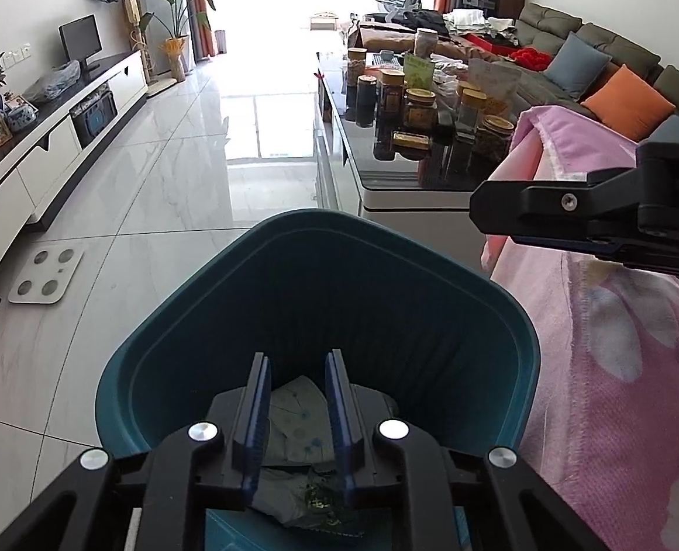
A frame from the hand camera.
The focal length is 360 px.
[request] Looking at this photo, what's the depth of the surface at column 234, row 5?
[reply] About 132.5 in.
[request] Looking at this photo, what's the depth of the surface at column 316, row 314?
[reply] About 9.8 in.
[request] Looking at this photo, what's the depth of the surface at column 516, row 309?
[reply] About 7.0 in.
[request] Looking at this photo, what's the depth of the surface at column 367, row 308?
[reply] About 9.3 in.
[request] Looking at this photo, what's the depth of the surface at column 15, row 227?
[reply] About 36.4 in.
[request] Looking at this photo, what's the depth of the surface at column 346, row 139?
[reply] About 32.8 in.
